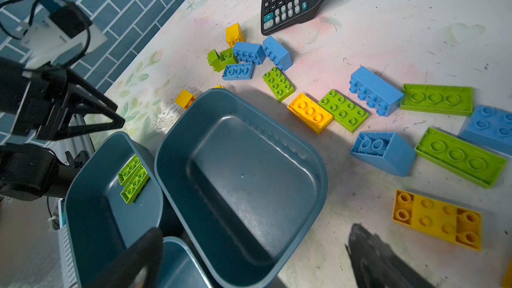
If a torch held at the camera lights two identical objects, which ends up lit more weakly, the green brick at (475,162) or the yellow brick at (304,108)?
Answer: The yellow brick.
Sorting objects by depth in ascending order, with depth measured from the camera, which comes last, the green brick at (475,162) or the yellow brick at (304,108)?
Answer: The yellow brick.
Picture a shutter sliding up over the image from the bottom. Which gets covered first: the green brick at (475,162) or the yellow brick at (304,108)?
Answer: The green brick.
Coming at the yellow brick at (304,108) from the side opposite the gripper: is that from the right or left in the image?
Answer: Right.
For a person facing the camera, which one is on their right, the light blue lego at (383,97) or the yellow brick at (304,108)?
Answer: The yellow brick.
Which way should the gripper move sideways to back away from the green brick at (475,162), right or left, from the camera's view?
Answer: Left.
